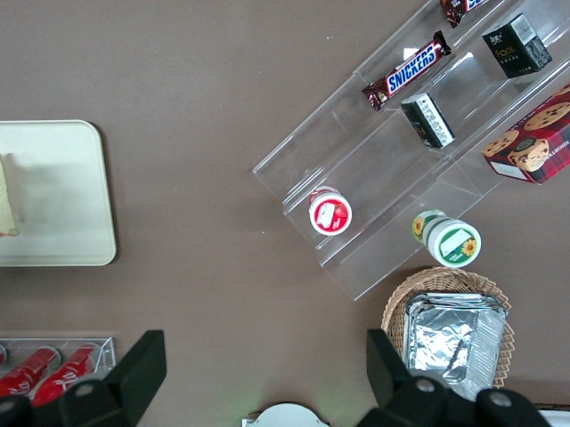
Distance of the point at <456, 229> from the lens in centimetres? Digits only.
37.9
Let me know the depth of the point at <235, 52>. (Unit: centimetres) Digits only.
54.3
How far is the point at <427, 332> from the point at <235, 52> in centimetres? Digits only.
54.1
